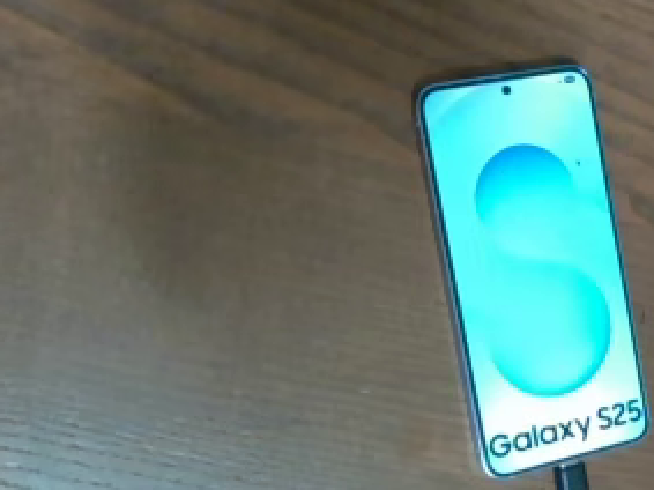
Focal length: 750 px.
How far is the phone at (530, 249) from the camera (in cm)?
27.7
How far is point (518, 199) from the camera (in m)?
0.276
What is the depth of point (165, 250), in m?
0.253
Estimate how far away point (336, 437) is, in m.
0.269
